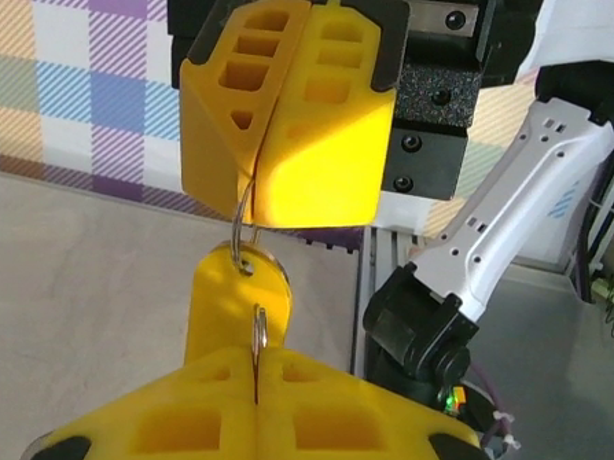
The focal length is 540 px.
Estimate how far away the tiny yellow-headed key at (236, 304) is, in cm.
10.9
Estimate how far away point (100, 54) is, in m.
0.79
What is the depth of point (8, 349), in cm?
53.9
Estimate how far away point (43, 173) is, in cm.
91.1
